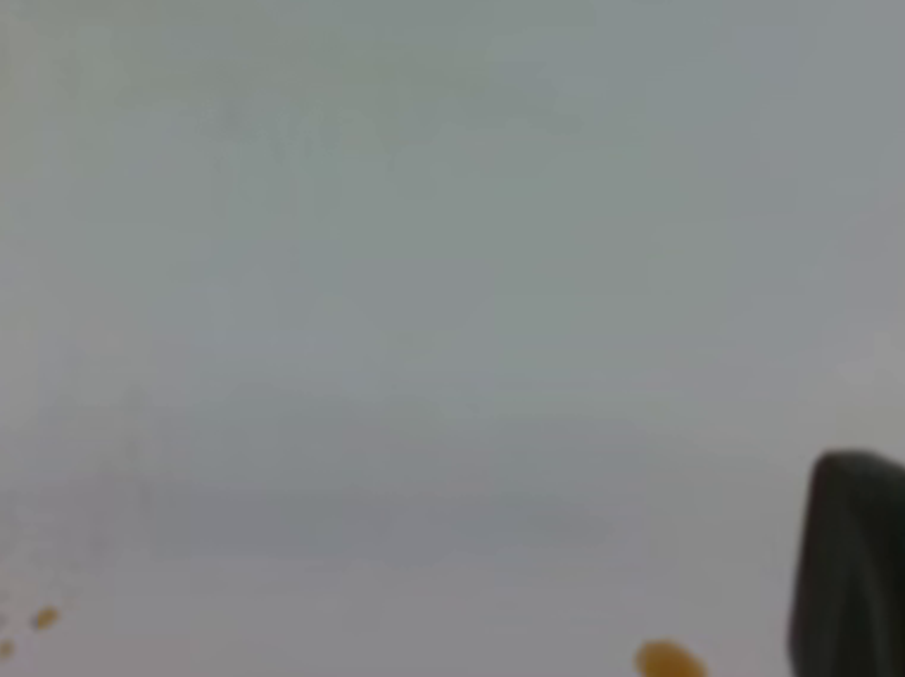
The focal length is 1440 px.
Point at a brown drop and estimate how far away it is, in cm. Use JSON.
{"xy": [673, 671], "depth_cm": 23.8}
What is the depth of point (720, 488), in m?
0.265
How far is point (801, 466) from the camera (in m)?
0.269
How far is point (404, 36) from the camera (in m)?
0.353
